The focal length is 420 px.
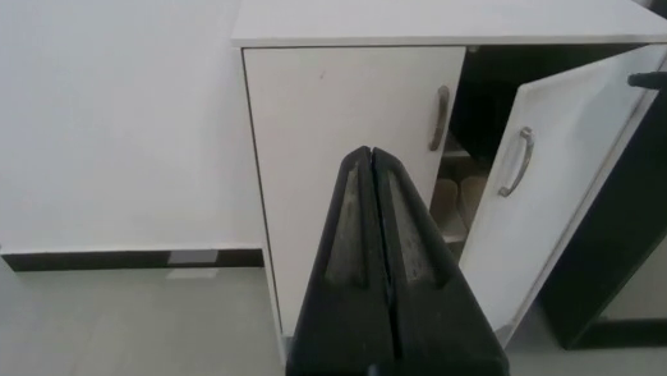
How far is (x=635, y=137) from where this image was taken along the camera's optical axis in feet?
2.79

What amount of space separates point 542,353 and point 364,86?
0.94 meters

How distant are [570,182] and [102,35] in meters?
0.84

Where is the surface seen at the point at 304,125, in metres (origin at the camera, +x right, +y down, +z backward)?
(-0.039, -0.084, -0.564)

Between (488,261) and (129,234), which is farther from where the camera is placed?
(129,234)

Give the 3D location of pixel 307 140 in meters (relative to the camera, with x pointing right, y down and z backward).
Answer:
(-0.036, -0.067, -0.581)

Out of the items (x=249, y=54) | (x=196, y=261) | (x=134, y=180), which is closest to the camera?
(x=249, y=54)

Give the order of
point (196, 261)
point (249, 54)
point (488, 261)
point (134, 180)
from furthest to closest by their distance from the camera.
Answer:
1. point (196, 261)
2. point (134, 180)
3. point (488, 261)
4. point (249, 54)

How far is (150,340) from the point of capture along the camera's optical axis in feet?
3.44

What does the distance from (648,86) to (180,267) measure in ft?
3.73

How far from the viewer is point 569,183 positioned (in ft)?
2.21

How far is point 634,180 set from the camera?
0.87 metres

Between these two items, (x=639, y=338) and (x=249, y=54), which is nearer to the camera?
(x=249, y=54)

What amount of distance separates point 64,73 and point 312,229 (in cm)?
55.5

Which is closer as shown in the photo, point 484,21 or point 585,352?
point 484,21

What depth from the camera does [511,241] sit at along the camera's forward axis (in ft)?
2.42

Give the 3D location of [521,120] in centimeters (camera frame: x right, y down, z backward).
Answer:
(24.4, -8.7, -53.5)

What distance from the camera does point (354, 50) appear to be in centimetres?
49.8

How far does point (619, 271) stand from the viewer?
91.3cm

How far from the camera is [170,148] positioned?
0.92 metres

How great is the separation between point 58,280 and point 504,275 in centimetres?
114.8

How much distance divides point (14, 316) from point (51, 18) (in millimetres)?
799

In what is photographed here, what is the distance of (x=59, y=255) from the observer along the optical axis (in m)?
1.13
